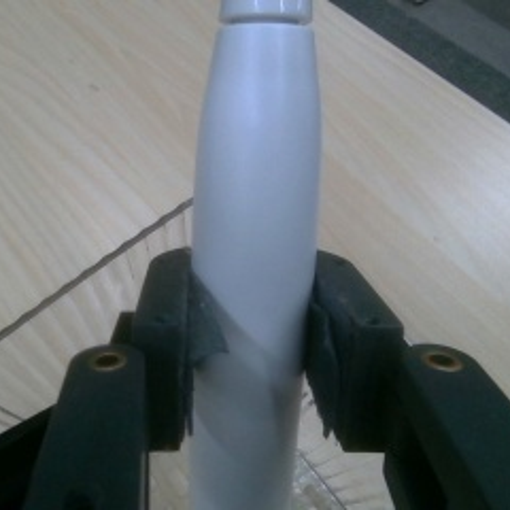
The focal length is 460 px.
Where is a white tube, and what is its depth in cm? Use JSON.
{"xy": [258, 137], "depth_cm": 8.1}
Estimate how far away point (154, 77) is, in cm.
31.8
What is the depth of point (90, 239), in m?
0.248
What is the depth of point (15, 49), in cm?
32.6
